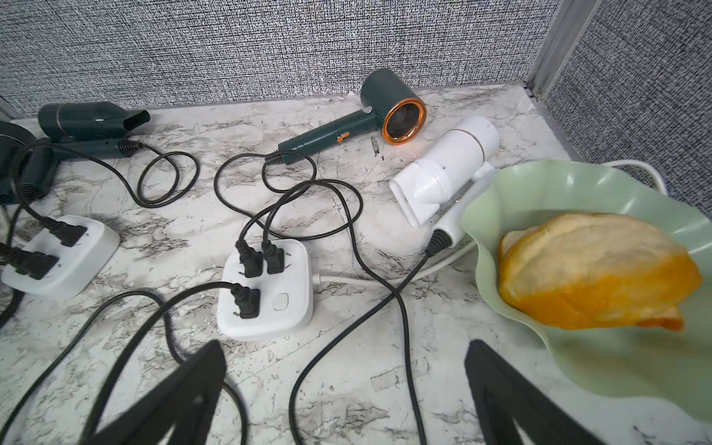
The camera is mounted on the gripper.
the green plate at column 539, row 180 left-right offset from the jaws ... Right: 0.228 m.
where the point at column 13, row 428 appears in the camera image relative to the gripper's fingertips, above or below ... Below.
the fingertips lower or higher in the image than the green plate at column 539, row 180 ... Lower.
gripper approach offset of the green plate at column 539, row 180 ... 0.223 m.
